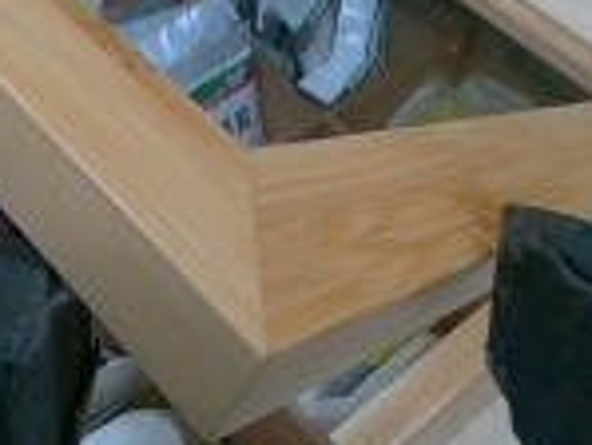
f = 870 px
Q1. Less than 40 mm between the lens and the spot at <228, 395>? (yes/no)
A1. No.

Q2. Less than 110 mm between the lens and the spot at <391, 395>? (yes/no)
A2. No.

Q3. Less than 400 mm between the lens and the spot at <383, 375>? (yes/no)
A3. Yes.

Q4. Less than 200 mm between the lens and the spot at <184, 319>? (yes/no)
A4. Yes.

Q5. Less than 200 mm between the lens and the spot at <260, 33>? (yes/no)
A5. No.

Q6. Less than 200 mm between the lens and the spot at <17, 69>? (yes/no)
A6. Yes.

Q7. what depth is the spot at <61, 228> at
(in mm)
A7. 92

Q8. How much is the distance from the spot at <17, 69> to the spot at <260, 33> in mm?
A8. 168

